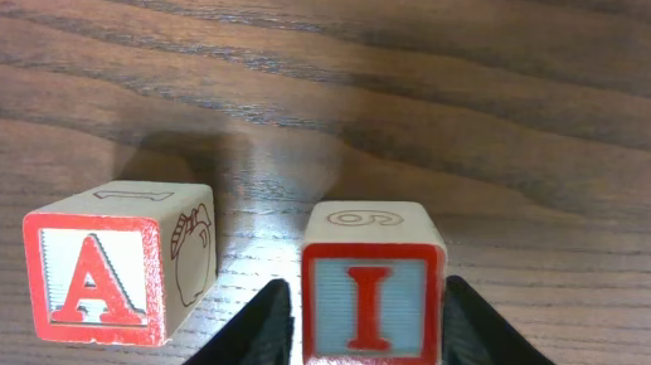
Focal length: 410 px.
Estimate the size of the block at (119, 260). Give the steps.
Real span ≈ 4.0 cm
Opposite edges: (119, 181), (119, 344)
Apparent span = 344 - 181 = 163 px
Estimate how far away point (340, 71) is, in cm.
10.8
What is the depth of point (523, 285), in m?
0.116
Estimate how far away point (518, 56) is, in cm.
10.5
